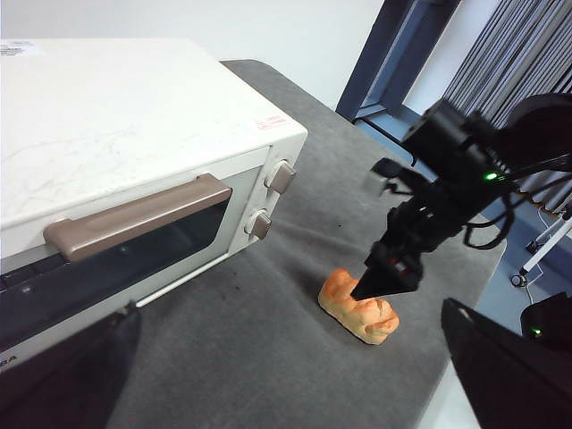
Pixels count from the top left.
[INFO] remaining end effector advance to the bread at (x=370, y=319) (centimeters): 31.6
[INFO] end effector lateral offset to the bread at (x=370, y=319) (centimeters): 9.4 to the right
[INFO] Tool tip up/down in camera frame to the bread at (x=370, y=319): down
